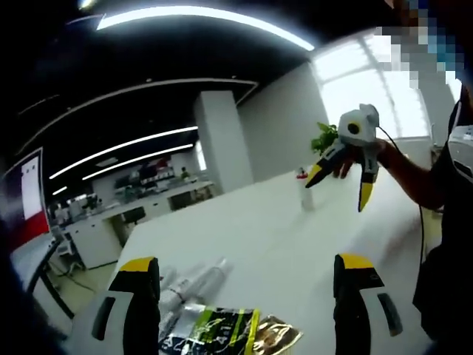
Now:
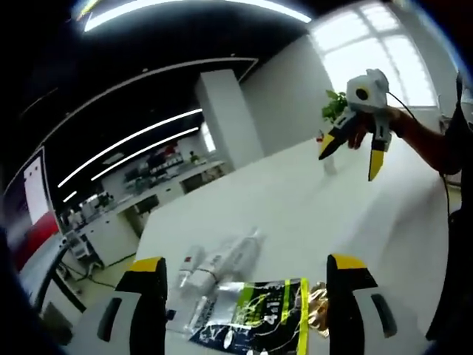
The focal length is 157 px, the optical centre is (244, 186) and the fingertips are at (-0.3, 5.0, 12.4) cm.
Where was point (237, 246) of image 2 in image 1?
[203, 274]
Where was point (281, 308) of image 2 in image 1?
[231, 332]
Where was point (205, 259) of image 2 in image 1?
[176, 280]
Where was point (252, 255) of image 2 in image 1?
[215, 283]
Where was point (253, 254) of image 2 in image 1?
[216, 282]
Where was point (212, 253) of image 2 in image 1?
[182, 276]
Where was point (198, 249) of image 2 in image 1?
[171, 270]
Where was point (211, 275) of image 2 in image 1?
[177, 295]
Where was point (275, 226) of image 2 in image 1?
[246, 257]
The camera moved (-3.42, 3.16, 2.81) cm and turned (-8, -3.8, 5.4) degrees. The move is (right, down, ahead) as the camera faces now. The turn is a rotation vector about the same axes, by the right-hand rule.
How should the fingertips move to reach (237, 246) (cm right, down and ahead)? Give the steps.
Match in image 1: (203, 274)
Lens distortion: too large to triangulate
Estimated depth ≈ 27.1 cm
Right of the camera ≈ -1.2 cm
Down from the camera ≈ 10.9 cm
From the fingertips = (right, down, depth) - fingertips = (-1.2, 10.9, 27.1) - (-0.3, 5.0, 12.4) = (-0.9, 5.9, 14.7) cm
Between the fingers? no
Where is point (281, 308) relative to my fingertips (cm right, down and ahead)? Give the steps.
Match in image 1: (231, 332)
Lens distortion: too large to triangulate
Estimated depth ≈ 14.9 cm
Right of the camera ≈ 4.7 cm
Down from the camera ≈ 15.2 cm
From the fingertips = (right, down, depth) - fingertips = (4.7, 15.2, 14.9) - (-0.3, 5.0, 12.4) = (5.0, 10.2, 2.5) cm
Between the fingers? no
